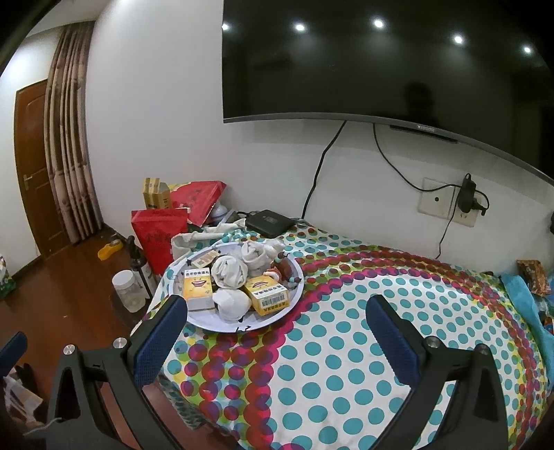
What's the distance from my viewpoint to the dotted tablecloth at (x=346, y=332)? 29.6 centimetres
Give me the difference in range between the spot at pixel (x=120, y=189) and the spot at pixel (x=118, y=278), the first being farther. 79.6 centimetres
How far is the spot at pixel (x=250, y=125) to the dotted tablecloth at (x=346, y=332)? 57.6 centimetres
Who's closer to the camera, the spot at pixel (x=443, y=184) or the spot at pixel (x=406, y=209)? the spot at pixel (x=443, y=184)
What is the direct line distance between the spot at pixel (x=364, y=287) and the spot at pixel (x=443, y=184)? 30.9 centimetres
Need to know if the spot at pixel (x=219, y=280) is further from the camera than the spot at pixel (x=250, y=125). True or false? false
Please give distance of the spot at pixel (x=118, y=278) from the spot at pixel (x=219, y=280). 36.3 centimetres
